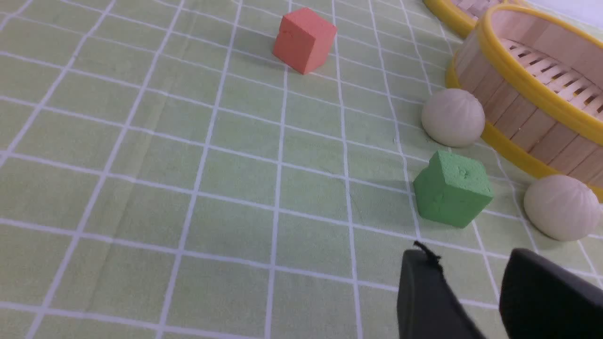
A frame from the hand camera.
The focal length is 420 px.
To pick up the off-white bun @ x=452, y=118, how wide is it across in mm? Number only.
49
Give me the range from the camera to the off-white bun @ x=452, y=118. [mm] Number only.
341
